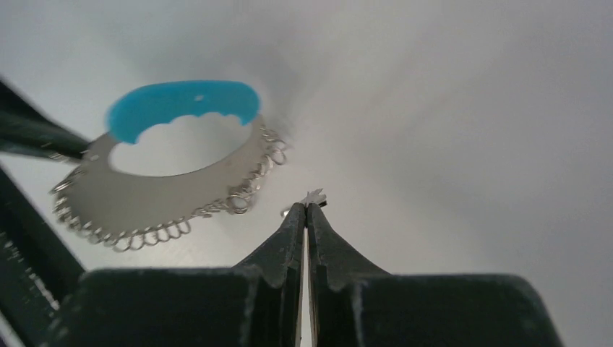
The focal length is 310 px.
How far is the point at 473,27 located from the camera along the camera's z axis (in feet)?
1.050

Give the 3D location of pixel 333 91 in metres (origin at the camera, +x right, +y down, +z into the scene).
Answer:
(0.025, -0.085, 0.320)

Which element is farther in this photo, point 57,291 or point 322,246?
point 57,291

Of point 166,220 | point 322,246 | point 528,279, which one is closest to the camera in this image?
point 322,246

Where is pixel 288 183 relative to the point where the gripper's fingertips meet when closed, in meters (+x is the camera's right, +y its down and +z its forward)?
(-0.019, -0.007, 0.159)

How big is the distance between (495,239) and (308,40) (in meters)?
0.271

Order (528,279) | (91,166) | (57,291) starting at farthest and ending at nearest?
(57,291), (528,279), (91,166)

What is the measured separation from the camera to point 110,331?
0.030m

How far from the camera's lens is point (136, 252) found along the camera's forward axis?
30.9 cm

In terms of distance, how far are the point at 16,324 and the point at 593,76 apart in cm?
62.0

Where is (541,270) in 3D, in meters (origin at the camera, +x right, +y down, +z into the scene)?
(0.212, 0.088, 0.281)

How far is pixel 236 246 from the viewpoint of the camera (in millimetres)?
303

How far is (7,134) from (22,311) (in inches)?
10.27

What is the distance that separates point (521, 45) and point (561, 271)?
0.222m

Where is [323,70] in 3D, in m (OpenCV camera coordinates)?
(0.015, -0.108, 0.324)

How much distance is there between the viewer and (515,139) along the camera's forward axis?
300 millimetres

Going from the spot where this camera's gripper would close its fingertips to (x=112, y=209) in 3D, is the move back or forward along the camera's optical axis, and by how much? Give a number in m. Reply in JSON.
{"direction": "forward", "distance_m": 0.047}

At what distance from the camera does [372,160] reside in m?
0.307

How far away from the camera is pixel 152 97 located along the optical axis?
19.0cm

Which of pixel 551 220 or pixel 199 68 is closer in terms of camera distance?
pixel 551 220

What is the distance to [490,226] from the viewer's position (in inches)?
11.40

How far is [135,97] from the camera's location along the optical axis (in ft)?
0.600

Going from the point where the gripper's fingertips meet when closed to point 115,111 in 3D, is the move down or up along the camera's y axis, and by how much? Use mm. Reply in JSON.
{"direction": "up", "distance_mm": 53}

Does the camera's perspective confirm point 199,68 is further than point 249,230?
Yes

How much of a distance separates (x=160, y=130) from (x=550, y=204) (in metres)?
0.393

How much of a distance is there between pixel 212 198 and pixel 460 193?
22.7cm

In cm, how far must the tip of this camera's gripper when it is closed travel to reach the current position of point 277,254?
6.4
